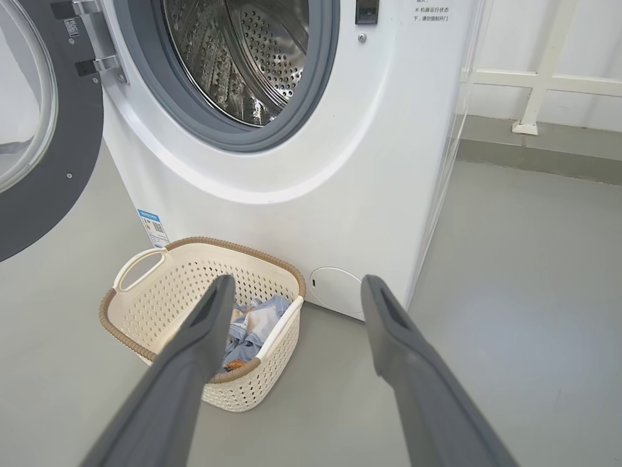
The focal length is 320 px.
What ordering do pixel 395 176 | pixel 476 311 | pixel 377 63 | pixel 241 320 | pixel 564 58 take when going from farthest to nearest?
pixel 564 58, pixel 476 311, pixel 241 320, pixel 395 176, pixel 377 63

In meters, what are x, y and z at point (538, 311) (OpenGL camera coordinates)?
(0.385, -0.132, -0.571)

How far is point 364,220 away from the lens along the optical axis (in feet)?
1.35

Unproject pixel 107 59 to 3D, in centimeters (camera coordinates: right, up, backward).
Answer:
(-29.0, 24.8, -43.1)

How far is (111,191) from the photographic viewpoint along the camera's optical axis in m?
0.98

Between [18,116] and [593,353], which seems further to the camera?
[593,353]

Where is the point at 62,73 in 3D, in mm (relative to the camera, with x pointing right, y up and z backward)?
(-326, 210, -390)

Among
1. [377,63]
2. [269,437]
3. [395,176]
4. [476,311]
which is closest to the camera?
[377,63]

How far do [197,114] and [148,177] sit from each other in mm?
168

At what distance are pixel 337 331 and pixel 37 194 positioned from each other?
493 mm

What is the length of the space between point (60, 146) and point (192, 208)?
211 millimetres

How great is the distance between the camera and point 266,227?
1.638 ft

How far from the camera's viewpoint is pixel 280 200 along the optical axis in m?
0.45

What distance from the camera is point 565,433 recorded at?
0.41m

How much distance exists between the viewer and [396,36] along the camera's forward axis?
281 mm

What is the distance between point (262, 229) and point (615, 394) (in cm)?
54.5

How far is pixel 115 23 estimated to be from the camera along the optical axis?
40.6cm

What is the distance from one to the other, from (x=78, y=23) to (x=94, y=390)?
529mm

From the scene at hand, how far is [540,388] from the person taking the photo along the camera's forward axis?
0.46 m

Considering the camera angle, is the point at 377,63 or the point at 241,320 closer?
the point at 377,63

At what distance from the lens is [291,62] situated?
2.236 ft

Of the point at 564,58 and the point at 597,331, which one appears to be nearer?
the point at 597,331

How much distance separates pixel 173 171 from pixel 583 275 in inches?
30.31
